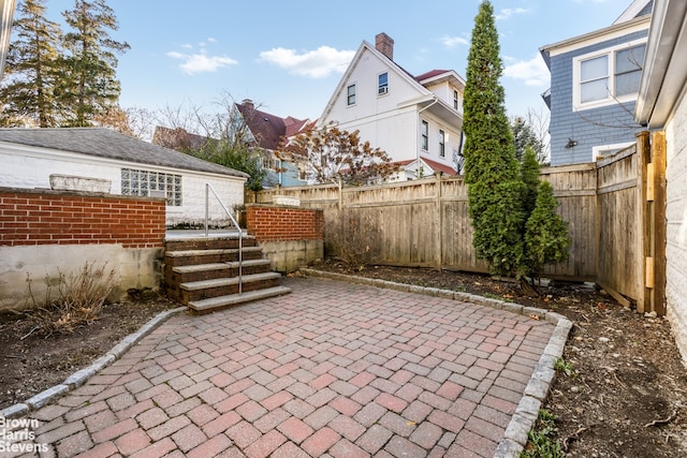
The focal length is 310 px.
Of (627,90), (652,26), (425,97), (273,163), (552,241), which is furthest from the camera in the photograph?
(273,163)

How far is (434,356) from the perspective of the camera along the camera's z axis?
282 centimetres

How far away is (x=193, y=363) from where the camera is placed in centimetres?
269

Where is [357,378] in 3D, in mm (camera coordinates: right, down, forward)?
(115, 1180, 2439)

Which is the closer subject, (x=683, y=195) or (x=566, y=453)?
(x=566, y=453)

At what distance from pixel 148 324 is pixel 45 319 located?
91 centimetres

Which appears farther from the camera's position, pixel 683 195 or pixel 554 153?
pixel 554 153

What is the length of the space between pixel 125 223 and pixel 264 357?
121 inches

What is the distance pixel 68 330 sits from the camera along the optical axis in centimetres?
315

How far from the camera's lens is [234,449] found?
1672mm

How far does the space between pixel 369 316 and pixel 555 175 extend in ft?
13.4

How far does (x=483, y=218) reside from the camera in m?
4.85

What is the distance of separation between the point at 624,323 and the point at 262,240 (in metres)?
5.58

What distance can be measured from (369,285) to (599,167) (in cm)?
414

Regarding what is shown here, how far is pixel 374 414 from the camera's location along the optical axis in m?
1.99

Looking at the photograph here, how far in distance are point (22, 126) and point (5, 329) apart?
19.7m

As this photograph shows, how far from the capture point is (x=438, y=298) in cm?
477

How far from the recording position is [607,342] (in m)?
3.01

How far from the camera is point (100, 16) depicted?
672 inches

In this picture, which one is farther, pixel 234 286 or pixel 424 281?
pixel 424 281

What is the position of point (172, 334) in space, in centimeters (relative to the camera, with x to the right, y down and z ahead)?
(-186, 114, 335)

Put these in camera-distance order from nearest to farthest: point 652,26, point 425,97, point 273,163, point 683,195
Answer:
point 652,26
point 683,195
point 425,97
point 273,163

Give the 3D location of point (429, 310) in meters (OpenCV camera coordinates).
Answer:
(1.17, 1.10, 4.18)
